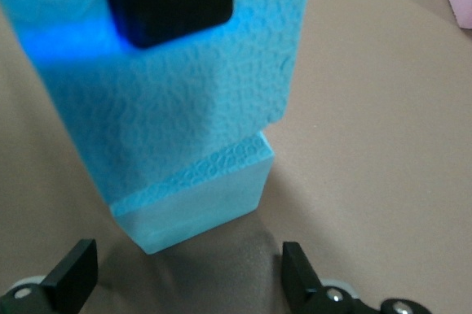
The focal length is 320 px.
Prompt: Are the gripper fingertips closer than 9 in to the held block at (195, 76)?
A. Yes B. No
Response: A

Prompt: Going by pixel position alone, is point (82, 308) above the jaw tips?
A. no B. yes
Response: A

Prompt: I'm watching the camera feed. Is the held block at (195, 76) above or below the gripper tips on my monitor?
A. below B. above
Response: B

